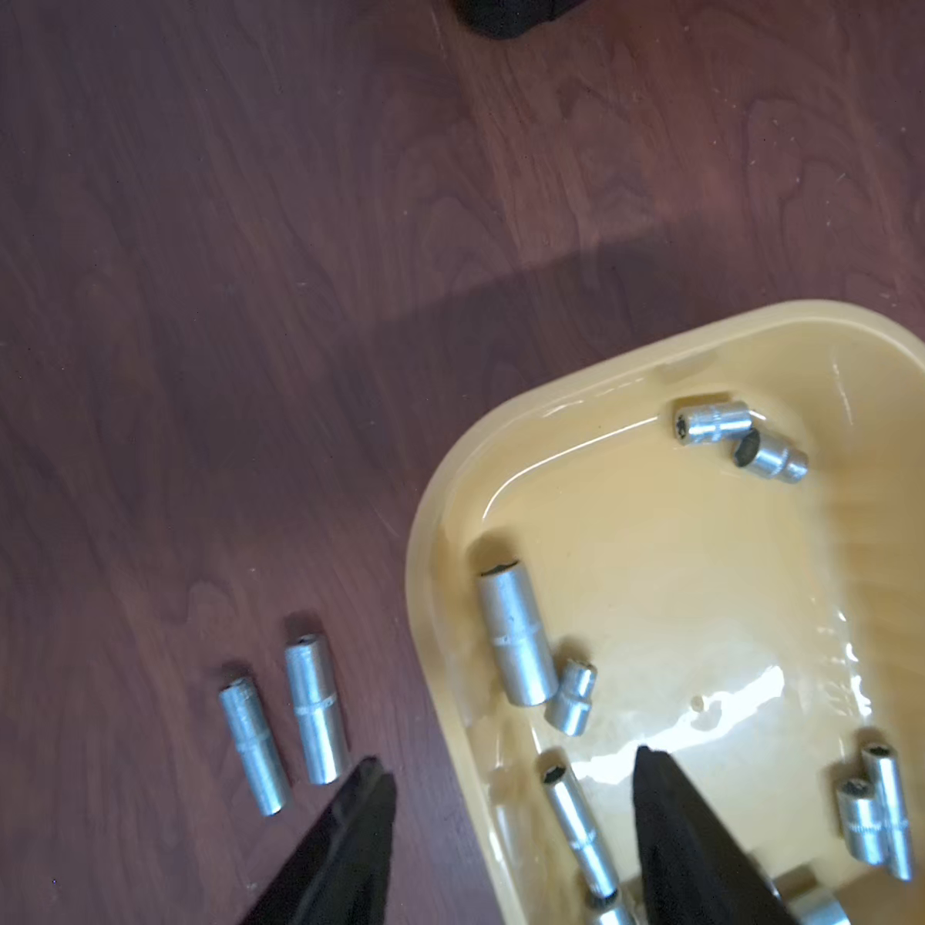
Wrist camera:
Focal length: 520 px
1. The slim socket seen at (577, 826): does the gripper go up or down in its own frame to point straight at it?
down
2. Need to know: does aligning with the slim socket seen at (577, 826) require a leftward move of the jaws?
no
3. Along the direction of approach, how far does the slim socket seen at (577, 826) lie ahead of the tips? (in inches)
2.2 inches
